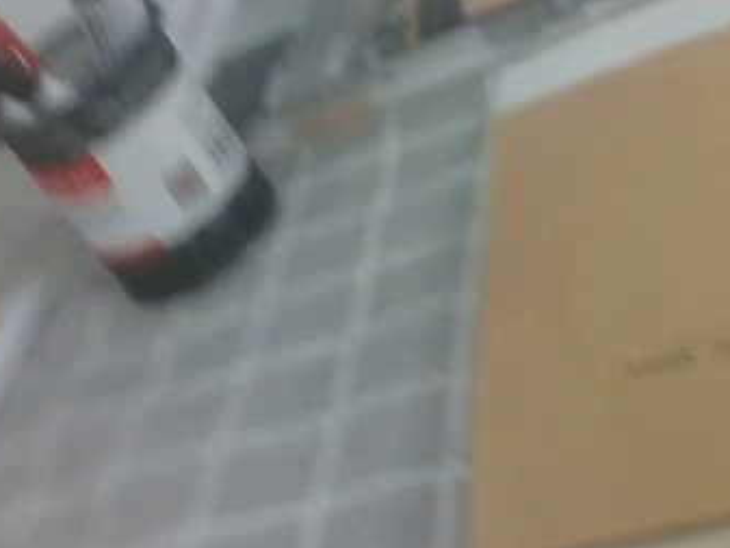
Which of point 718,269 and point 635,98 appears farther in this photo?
point 635,98

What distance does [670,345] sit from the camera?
1.161 ft

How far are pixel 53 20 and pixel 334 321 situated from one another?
48.2cm

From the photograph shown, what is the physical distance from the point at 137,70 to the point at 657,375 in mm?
270

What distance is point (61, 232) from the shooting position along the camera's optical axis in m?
0.674

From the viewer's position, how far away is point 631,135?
43.9 centimetres

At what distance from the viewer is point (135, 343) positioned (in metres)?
0.556

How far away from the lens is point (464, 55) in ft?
1.904

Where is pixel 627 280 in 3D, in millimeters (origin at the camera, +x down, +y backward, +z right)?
(2, -382, 76)

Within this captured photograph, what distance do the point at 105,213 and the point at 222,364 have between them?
0.087m

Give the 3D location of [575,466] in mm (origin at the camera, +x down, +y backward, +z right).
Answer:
(49, -337, 54)

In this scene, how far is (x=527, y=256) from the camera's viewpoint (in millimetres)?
412

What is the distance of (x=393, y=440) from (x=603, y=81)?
0.509 feet

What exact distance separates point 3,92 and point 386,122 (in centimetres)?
16.9

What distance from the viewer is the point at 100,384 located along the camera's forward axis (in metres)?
0.547

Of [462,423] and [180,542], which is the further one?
[180,542]

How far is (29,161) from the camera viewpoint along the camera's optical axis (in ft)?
1.760

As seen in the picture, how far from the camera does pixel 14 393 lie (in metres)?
0.580

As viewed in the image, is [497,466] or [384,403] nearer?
[497,466]

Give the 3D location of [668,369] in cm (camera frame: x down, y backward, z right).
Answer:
(2.5, -34.8, 8.0)

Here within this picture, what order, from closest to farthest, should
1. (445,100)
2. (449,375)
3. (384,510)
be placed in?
(384,510) < (449,375) < (445,100)

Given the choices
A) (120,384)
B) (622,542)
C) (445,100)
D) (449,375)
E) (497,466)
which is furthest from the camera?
(445,100)

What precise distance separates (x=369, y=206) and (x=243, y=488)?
145mm
